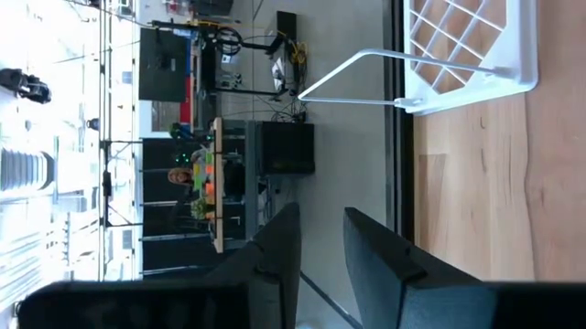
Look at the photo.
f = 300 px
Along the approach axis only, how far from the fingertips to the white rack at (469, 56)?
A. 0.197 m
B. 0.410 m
A
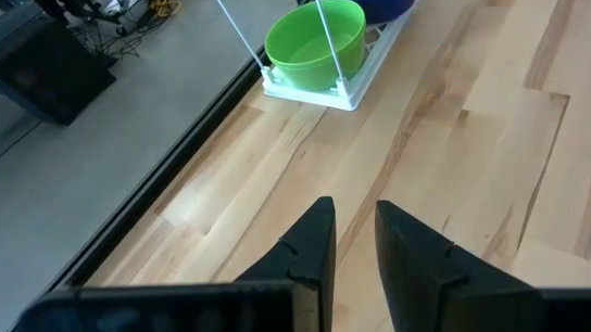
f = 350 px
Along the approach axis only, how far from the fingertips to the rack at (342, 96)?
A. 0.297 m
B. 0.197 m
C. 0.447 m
A
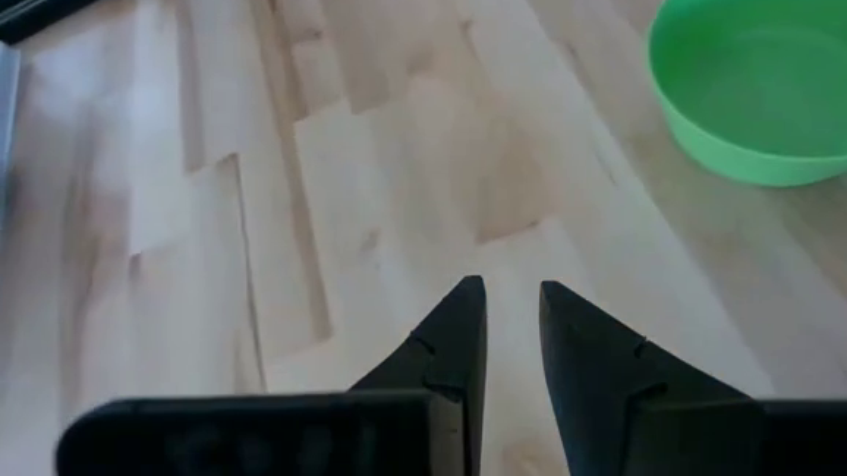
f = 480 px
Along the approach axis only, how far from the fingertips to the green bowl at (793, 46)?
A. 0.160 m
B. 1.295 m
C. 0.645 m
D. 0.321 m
A
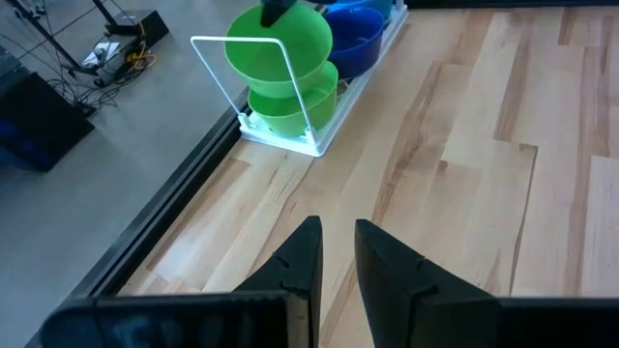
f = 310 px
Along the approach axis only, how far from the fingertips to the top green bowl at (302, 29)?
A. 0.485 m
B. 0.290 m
B
